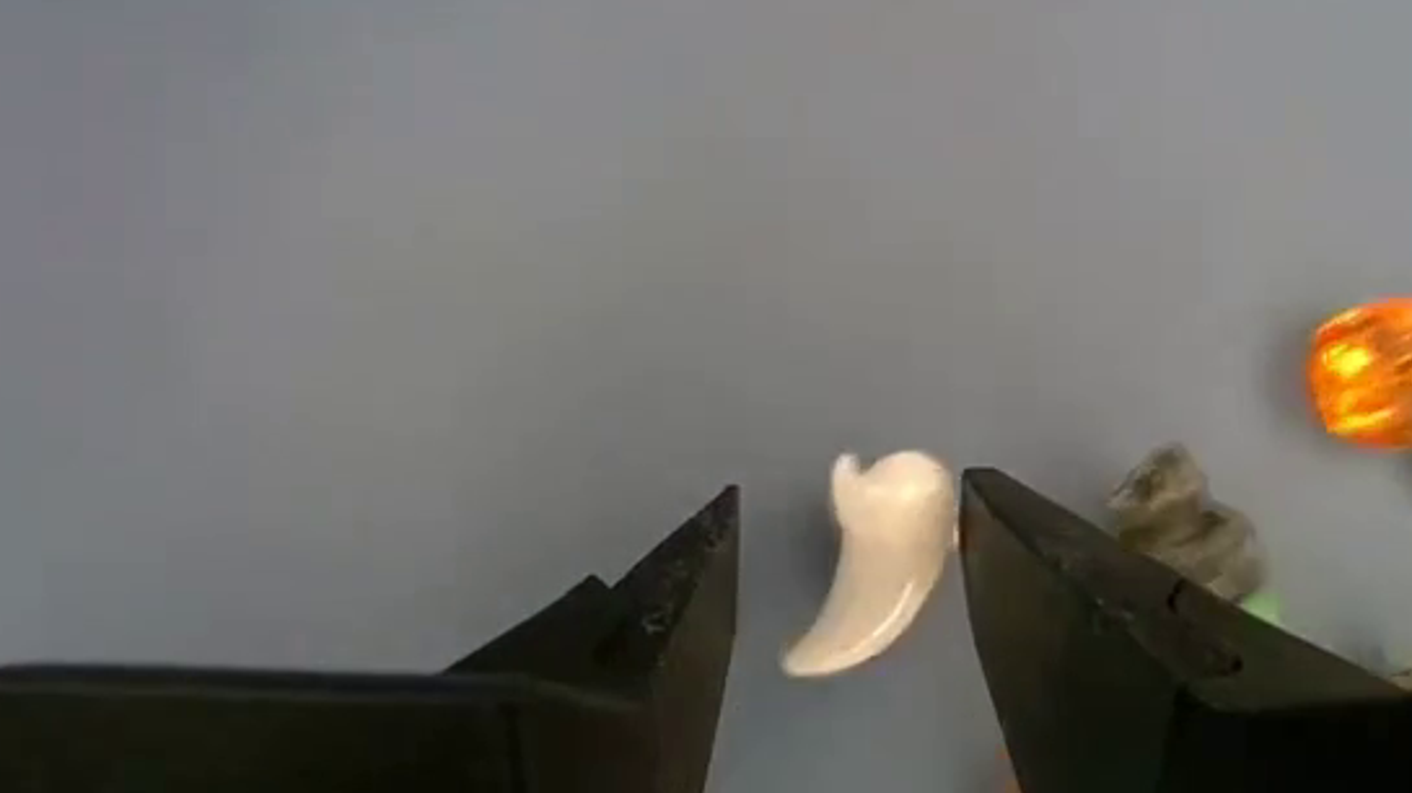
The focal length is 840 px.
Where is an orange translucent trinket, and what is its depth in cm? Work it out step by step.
Position in the image: (1395, 369)
Edges: (1393, 299), (1393, 447)
Apparent span = 447 - 299 = 148 px
Real span ≈ 2.4 cm
Depth = focal length · real span / apparent span = 840 · 2.4 / 148 = 13.6 cm
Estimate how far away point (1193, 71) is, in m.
0.142
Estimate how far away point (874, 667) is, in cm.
11.5
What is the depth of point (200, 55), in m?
0.109
